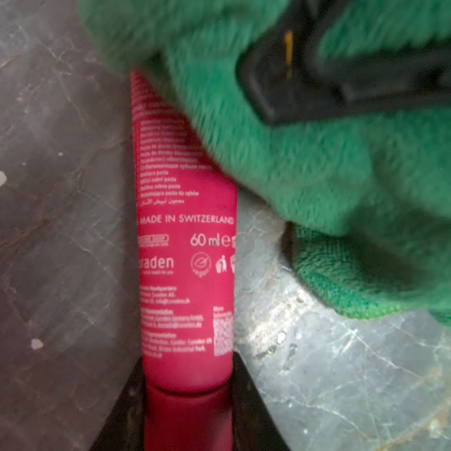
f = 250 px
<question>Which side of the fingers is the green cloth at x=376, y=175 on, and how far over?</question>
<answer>right: 4.1cm</answer>
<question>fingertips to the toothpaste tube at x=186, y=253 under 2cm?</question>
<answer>no</answer>
